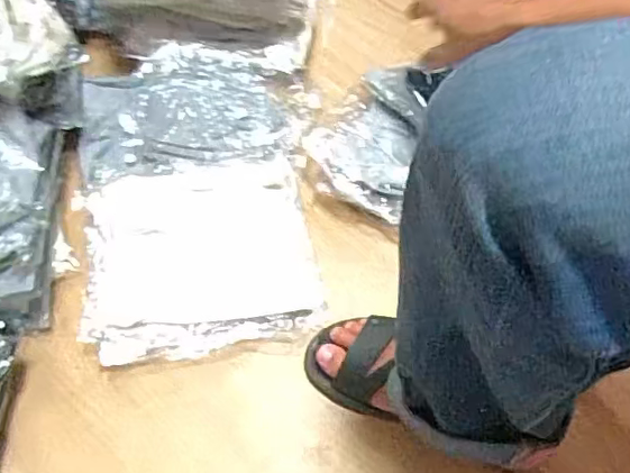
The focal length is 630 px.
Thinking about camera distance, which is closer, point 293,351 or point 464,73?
point 464,73

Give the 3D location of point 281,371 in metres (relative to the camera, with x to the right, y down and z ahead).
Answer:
(-0.037, 0.149, 0.694)

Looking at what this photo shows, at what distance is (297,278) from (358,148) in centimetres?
17.3

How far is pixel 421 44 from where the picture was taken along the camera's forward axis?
3.041 feet

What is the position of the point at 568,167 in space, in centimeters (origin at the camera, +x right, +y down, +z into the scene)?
(9.6, -2.6, 23.9)

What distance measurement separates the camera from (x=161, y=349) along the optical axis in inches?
26.73

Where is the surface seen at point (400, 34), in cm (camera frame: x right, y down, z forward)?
(12.6, -29.8, 93.0)

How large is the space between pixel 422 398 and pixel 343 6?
2.101 feet

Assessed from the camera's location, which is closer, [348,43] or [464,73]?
[464,73]

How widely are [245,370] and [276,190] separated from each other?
0.208 m

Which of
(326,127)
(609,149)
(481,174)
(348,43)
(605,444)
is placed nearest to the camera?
(609,149)

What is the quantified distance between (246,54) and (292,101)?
8.9cm

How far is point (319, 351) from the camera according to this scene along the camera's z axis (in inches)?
27.01

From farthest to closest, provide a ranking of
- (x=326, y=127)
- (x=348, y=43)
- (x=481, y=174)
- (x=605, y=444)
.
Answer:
(x=348, y=43)
(x=326, y=127)
(x=605, y=444)
(x=481, y=174)

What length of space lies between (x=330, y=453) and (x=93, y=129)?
1.609ft

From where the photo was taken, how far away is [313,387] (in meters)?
0.688

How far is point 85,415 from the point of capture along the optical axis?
0.670m

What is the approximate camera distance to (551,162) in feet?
0.792

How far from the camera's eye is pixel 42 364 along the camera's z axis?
68.9 centimetres

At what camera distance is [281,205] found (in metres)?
0.738

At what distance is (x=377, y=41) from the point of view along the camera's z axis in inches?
36.49

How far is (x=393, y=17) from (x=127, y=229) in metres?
0.519

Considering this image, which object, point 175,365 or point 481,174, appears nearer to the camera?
point 481,174
